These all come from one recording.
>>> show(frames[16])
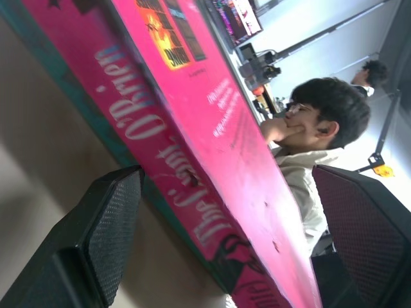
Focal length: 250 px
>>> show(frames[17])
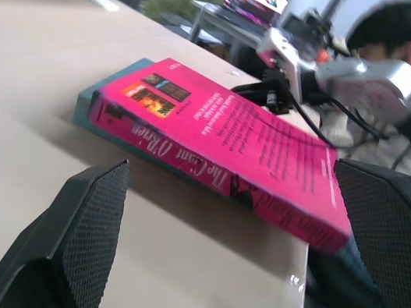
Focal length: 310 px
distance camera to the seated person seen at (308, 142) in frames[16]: 82.6 cm.
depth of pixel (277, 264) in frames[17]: 28.2 cm.
